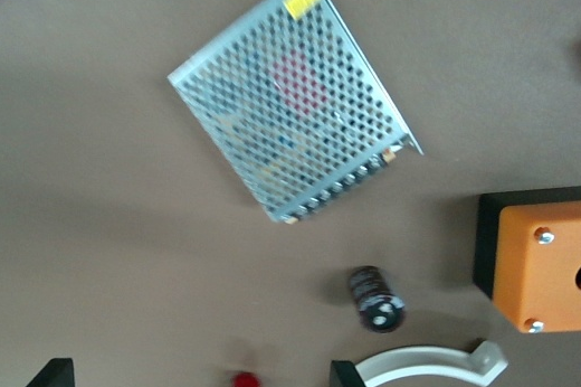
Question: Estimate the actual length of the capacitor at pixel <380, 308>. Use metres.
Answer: ~0.048m.

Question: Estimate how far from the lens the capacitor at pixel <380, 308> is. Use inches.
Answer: ~11.0in.

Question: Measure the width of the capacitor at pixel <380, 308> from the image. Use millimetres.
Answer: ~25mm.

